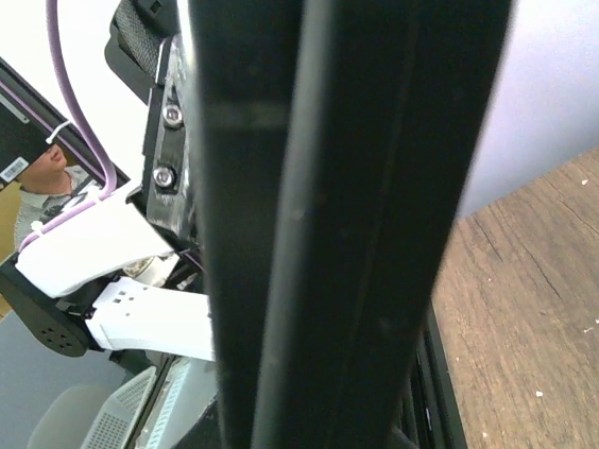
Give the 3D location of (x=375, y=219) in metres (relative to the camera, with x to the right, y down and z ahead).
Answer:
(0.008, -0.001, 0.044)

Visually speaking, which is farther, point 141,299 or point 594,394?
point 141,299

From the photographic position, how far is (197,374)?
0.758 meters

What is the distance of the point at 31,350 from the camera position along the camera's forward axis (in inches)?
113.67

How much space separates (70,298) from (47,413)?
42.16 inches

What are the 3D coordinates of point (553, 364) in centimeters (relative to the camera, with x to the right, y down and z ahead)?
(21.1, 11.7, 34.8)

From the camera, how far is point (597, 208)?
43.3 centimetres

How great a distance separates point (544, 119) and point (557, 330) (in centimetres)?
31.6

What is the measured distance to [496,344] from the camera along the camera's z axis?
396 mm

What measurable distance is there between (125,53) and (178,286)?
3.308 feet

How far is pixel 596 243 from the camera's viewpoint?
1.325ft

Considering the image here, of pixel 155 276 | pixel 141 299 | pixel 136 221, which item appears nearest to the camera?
pixel 136 221

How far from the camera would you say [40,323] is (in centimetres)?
39.2

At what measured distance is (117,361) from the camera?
3.040 meters

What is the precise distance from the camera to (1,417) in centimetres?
257.9

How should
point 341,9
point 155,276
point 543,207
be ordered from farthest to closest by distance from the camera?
point 155,276 → point 543,207 → point 341,9

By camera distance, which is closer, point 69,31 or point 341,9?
point 341,9

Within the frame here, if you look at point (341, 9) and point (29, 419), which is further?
point (29, 419)

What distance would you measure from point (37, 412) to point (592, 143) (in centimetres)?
334.1

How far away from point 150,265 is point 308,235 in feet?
4.403

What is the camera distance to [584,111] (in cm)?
54.5

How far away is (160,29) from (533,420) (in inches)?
14.87

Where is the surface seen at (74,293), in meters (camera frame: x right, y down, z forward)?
(-0.218, 0.067, 0.392)
